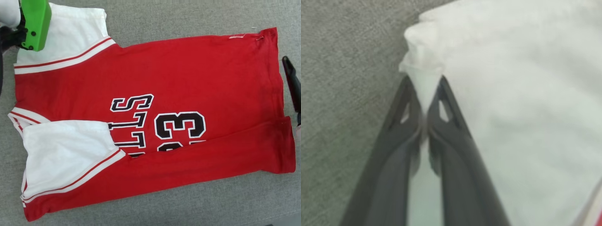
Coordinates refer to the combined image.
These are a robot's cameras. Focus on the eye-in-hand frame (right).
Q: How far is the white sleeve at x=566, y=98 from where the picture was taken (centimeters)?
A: Around 11.9 cm.
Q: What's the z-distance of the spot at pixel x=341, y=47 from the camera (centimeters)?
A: Around 10.9 cm.
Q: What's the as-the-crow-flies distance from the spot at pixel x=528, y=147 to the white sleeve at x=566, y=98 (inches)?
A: Around 0.9 in.
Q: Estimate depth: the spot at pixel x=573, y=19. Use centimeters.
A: Around 11.5 cm.
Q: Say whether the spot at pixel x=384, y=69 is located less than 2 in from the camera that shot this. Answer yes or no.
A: No.
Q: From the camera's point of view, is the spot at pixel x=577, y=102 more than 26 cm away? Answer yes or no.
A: No.
